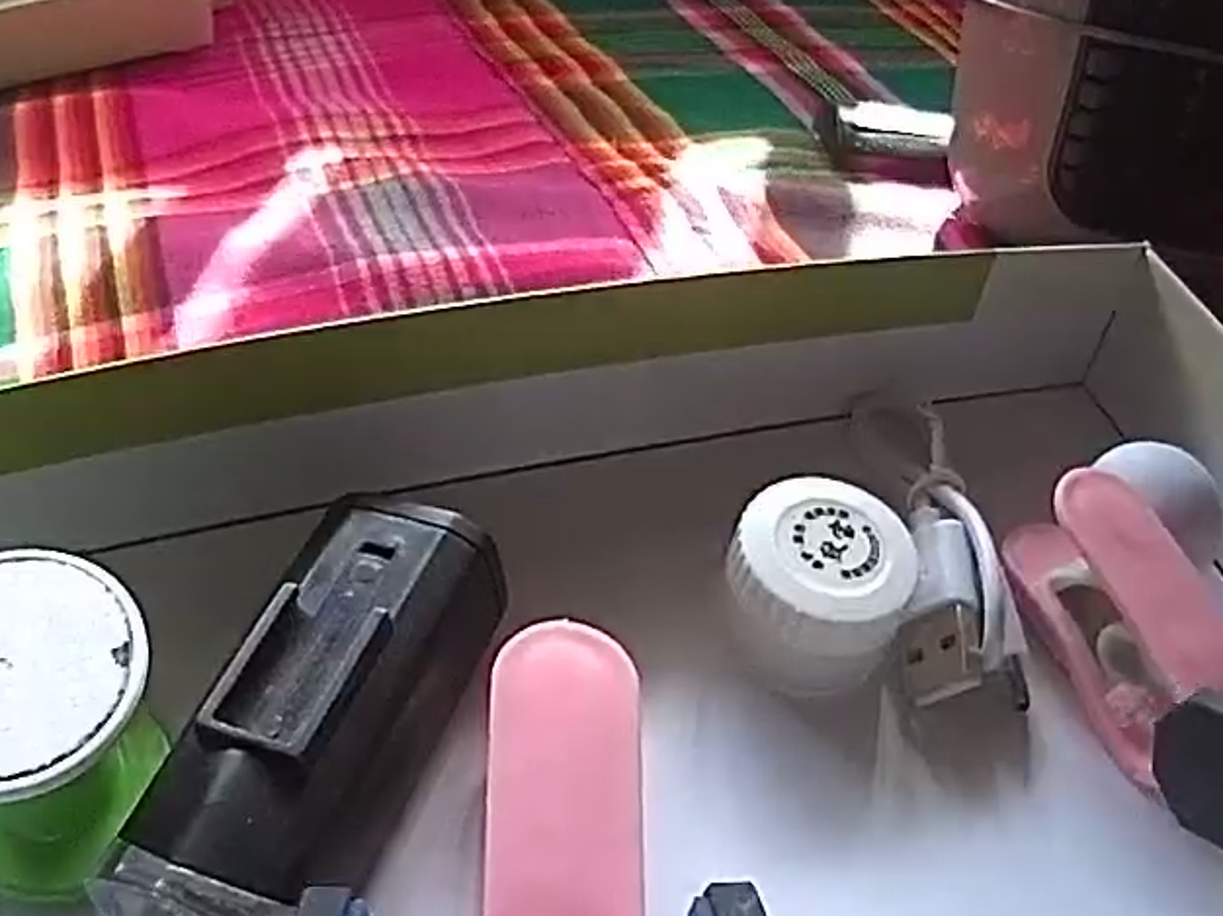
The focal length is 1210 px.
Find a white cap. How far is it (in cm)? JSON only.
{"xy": [821, 561], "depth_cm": 16.2}
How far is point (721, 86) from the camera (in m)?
0.295
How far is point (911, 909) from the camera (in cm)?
15.1
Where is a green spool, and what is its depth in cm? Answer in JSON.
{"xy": [8, 684], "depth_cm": 12.5}
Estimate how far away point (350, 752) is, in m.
0.137
